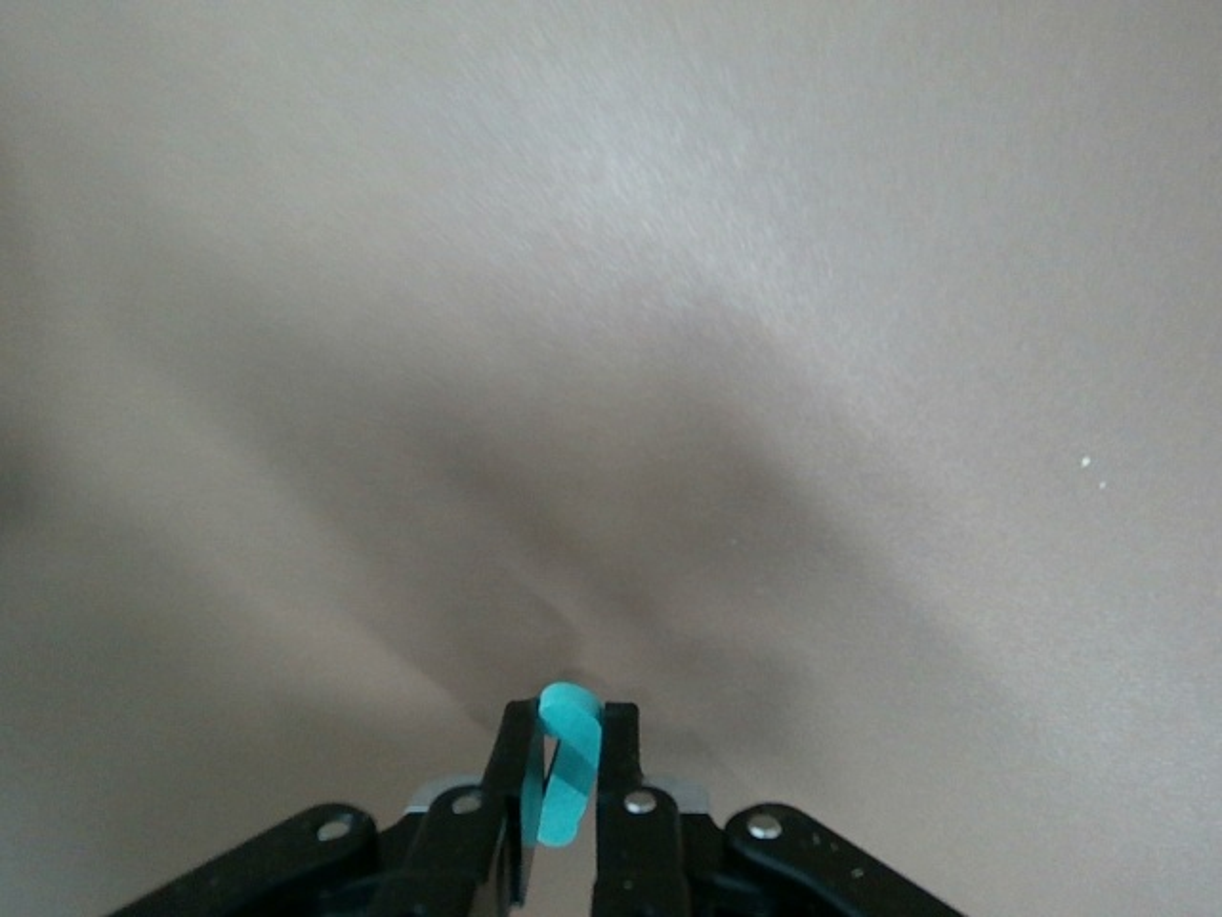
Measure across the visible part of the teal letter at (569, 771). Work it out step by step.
True size ~ 3.5 cm
Endpoints: (569, 684), (569, 843)
Size in the image = 843 - 684 = 159 px
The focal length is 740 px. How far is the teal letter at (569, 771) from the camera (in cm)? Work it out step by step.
Depth = focal length * true size / size in the image = 740 * 3.5 / 159 = 16.3 cm
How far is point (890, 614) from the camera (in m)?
0.168
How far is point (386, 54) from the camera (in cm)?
14.9
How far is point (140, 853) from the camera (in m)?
0.184
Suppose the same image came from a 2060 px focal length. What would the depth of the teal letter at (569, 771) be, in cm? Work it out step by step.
Depth = focal length * true size / size in the image = 2060 * 3.5 / 159 = 45.3 cm
